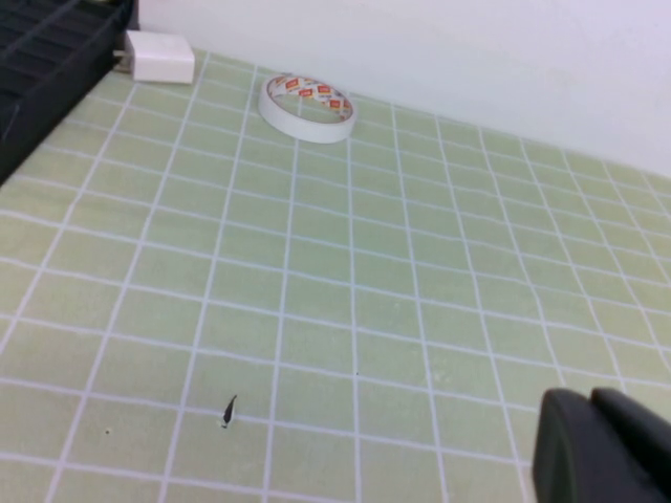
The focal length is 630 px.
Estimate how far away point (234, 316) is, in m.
0.40
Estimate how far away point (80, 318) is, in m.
0.37
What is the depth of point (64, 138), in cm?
48.2
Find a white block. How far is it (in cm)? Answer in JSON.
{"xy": [161, 57], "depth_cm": 56.9}
